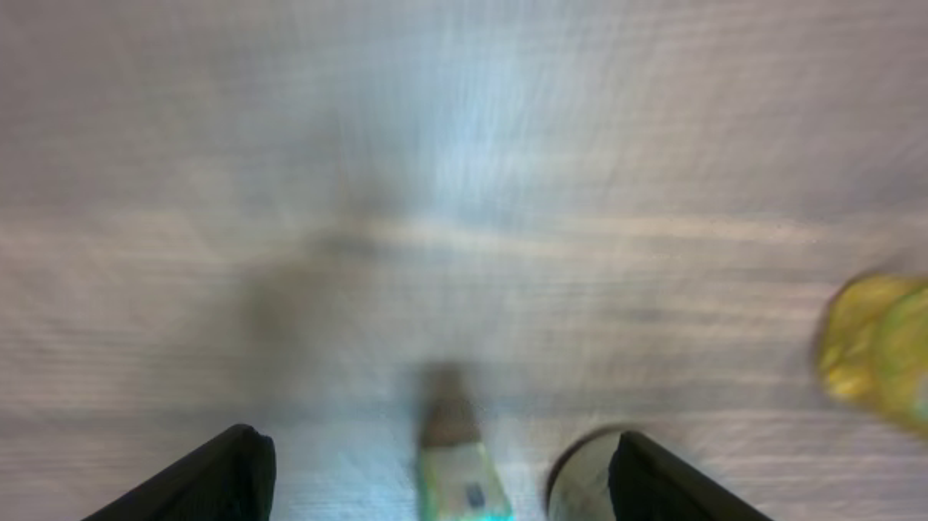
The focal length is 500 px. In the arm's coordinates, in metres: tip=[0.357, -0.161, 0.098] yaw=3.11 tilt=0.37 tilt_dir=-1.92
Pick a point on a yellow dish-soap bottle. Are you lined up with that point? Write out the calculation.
Yellow dish-soap bottle: at (874, 337)
Spot straight below the gripper: (404, 333)
Error right in the image ≈ 0.187 m
Error up in the image ≈ 0.000 m
Image right, in the arm's axes = (cos(yaw), sin(yaw)) = (cos(3.11), sin(3.11)) = (-1.000, 0.032)
Image up, in the arm's axes = (-sin(yaw), cos(yaw)) = (-0.032, -1.000)
Move = error right × image right + error up × image up = 0.187 × (-1.000, 0.032) + 0.000 × (-0.032, -1.000) = (-0.187, 0.006) m
Target = tip + move = (0.357, -0.161) + (-0.187, 0.006) = (0.170, -0.155) m
Length of the move = √((-0.187)² + 0.006²) = 0.187 m
Lined up (within 0.02 m)? 0.187 ≥ 0.02, so no
